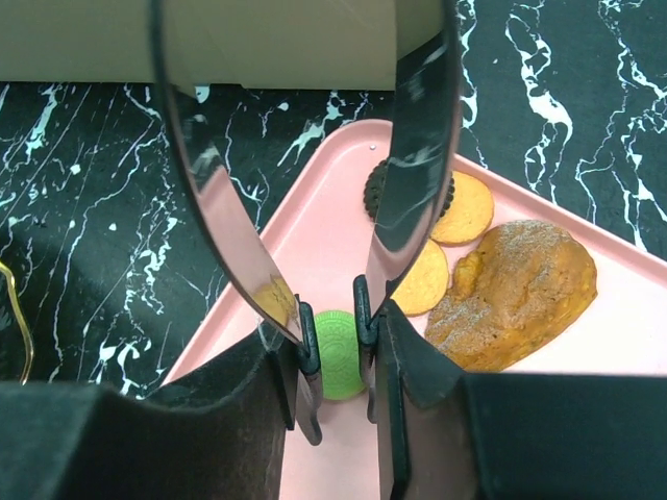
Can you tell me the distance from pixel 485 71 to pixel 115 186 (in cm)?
23.5

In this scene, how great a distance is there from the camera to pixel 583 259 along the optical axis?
0.690ft

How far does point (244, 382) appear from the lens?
0.271ft

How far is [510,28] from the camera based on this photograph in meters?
0.270

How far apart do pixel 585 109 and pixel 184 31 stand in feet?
0.726

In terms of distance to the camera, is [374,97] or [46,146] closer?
[374,97]

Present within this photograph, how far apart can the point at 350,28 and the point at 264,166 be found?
3.80 inches

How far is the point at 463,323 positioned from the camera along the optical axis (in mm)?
218

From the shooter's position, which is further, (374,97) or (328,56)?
(374,97)

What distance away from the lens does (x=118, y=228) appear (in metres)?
0.278

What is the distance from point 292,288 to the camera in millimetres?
249

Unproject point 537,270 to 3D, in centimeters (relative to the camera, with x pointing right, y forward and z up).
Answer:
(9.7, 20.9, -1.0)

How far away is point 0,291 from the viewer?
27.3 centimetres

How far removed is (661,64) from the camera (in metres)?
0.251

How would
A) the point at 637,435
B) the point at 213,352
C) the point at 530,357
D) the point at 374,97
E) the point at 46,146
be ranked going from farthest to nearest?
the point at 46,146 → the point at 374,97 → the point at 213,352 → the point at 530,357 → the point at 637,435

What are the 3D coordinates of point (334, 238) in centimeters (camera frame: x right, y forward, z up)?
(0.1, 25.2, 0.7)

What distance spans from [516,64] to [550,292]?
144mm

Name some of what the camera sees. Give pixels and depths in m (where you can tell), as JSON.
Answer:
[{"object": "pink tray", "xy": [649, 345], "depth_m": 0.215}, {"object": "green cookie", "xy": [340, 360]}, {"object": "dark cookie", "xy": [375, 193]}, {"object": "brown pastry", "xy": [525, 292], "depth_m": 0.209}]
